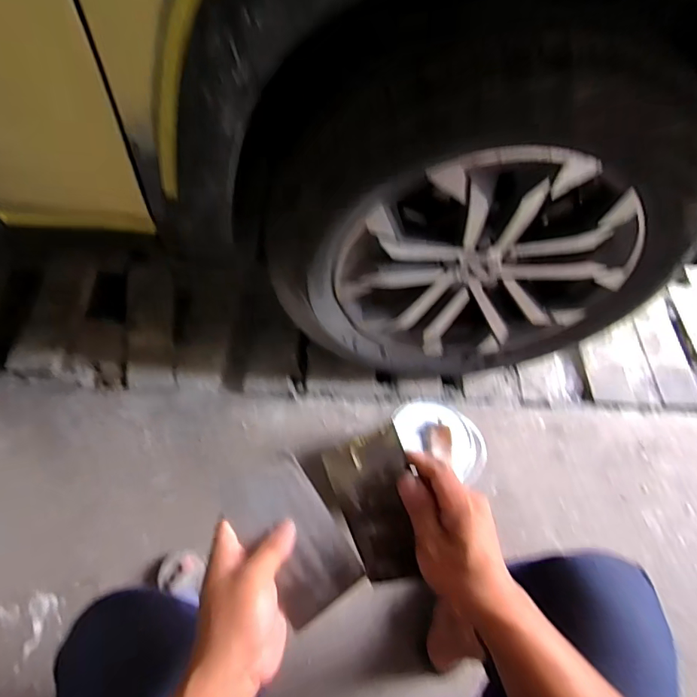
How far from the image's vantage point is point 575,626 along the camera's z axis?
1.556ft

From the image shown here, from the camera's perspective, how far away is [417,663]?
802 mm

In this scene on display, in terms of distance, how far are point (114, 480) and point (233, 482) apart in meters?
0.666

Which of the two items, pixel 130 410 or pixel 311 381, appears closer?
pixel 130 410

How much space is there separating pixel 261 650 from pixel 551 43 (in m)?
0.666

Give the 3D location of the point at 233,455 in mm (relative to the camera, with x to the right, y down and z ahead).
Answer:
(-237, 220, 987)

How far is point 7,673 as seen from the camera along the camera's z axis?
0.782 m

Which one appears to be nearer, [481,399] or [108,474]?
[108,474]

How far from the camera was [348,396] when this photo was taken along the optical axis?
1.134 m

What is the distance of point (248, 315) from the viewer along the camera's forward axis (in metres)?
1.218

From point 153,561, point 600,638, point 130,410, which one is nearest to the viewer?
point 600,638

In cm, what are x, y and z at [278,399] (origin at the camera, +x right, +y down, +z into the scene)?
(-15.6, 11.3, 106.1)

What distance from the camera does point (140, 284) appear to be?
1.279 metres

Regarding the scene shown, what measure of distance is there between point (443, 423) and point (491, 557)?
49.2 cm

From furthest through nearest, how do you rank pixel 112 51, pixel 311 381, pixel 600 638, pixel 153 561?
1. pixel 311 381
2. pixel 153 561
3. pixel 112 51
4. pixel 600 638

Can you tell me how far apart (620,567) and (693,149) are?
0.537 metres

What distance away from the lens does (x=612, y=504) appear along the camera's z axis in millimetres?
1010

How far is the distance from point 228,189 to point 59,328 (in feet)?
2.444

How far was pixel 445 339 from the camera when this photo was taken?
40.45 inches

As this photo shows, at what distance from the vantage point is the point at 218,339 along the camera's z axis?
1.197 m

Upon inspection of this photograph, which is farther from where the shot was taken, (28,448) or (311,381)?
(311,381)

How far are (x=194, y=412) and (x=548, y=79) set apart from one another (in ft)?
2.865

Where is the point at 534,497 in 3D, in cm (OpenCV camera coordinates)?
(38.3, 30.7, 98.7)
